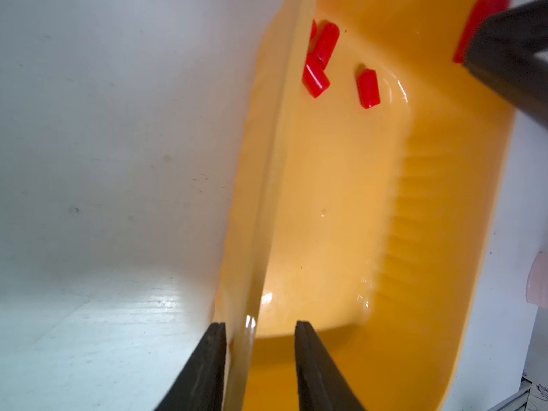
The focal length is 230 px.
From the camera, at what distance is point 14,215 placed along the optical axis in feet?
0.288

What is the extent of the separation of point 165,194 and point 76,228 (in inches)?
1.56

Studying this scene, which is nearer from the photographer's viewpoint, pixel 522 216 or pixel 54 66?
pixel 54 66

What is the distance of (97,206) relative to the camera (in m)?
0.101

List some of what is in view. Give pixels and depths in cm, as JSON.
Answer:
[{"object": "storage box", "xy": [328, 213], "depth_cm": 16.8}]

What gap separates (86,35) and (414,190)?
0.717 feet

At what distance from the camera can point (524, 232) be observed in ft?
1.229

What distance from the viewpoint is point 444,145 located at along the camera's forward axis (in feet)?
0.571

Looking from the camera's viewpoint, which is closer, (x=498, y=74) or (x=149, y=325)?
(x=498, y=74)

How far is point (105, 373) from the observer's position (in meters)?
0.113

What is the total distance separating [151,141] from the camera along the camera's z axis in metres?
0.108

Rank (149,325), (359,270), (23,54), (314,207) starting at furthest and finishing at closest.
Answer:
1. (359,270)
2. (314,207)
3. (149,325)
4. (23,54)

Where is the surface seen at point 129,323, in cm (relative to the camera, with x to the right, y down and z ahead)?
(-7.5, 5.7, 11.5)

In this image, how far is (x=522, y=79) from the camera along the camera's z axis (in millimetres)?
89

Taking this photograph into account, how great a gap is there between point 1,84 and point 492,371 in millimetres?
631

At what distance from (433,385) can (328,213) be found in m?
0.127

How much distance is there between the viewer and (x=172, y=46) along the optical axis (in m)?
0.107

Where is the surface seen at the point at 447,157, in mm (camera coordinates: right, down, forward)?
(124, -33, 172)
